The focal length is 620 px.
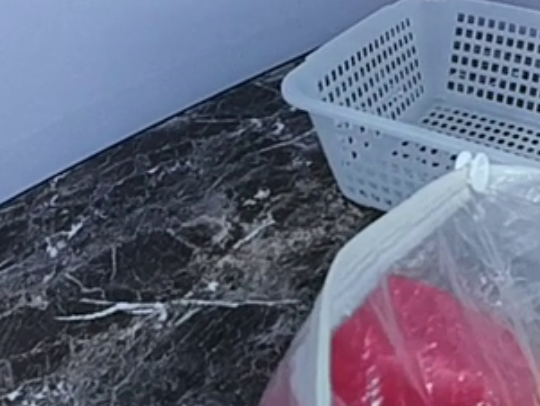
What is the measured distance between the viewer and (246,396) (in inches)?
13.74

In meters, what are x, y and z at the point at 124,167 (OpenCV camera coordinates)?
(-0.134, -0.032, 0.559)

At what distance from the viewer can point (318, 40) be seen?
77.6cm

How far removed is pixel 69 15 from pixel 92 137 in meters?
0.128

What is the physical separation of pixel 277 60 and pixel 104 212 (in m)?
0.330

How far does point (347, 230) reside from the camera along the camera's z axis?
460mm

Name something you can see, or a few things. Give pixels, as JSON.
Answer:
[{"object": "zipper", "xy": [323, 376]}]

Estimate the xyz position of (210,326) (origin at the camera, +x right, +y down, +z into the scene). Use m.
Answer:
(-0.039, 0.080, 0.396)

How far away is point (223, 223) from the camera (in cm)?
47.9

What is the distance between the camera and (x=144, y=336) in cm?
39.4

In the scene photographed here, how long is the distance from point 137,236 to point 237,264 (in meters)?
0.090

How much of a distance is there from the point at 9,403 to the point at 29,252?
5.90 inches

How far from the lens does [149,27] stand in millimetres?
604

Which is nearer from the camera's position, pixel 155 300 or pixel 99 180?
pixel 155 300

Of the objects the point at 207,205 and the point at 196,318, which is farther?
the point at 207,205

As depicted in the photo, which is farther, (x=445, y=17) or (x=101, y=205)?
(x=445, y=17)

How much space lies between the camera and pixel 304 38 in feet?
2.486

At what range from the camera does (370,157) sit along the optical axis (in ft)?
1.366
